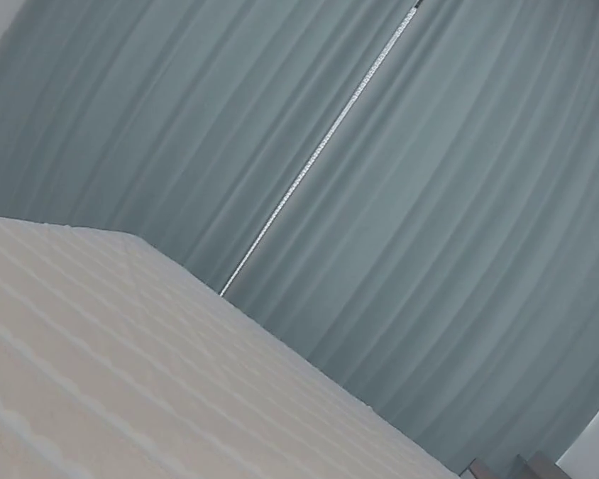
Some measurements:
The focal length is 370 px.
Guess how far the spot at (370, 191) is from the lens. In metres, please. 1.44
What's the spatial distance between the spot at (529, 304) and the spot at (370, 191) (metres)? 0.79
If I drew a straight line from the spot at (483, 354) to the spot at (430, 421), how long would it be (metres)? 0.34
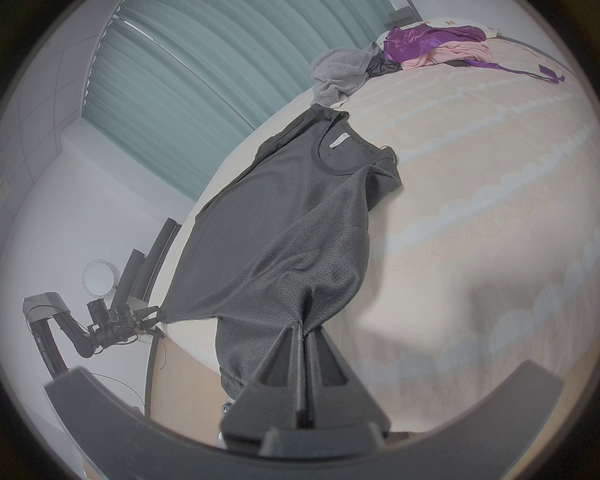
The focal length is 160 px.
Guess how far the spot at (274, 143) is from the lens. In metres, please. 0.35
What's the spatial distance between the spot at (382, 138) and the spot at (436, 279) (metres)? 0.17
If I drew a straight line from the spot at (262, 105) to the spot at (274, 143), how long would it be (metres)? 1.39
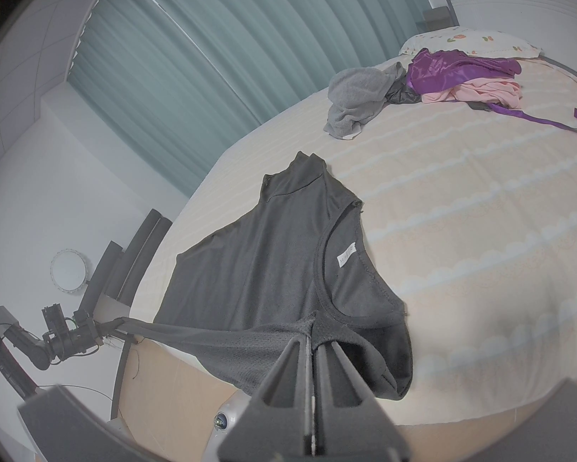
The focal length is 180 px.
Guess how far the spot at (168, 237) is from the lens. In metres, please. 0.91
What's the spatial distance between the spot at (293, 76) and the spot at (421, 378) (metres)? 1.78
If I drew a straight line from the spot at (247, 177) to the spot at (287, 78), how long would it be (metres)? 1.22
